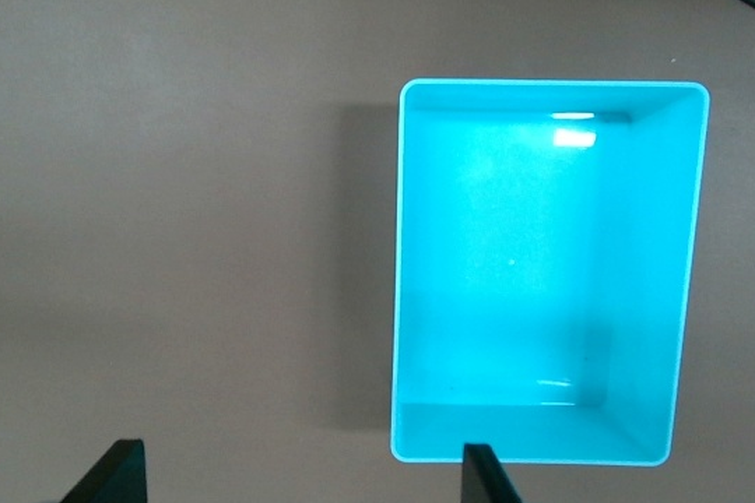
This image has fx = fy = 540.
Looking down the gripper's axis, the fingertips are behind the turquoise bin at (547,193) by 37.5cm.
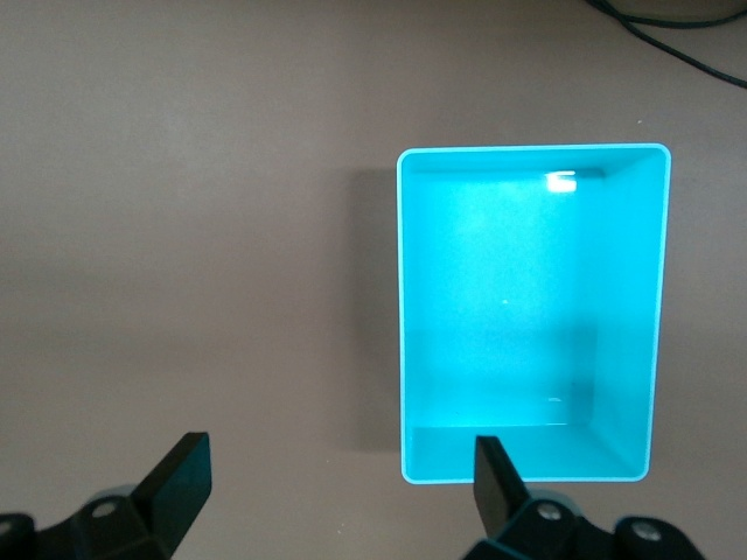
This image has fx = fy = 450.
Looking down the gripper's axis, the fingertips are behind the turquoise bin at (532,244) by 34.9cm.
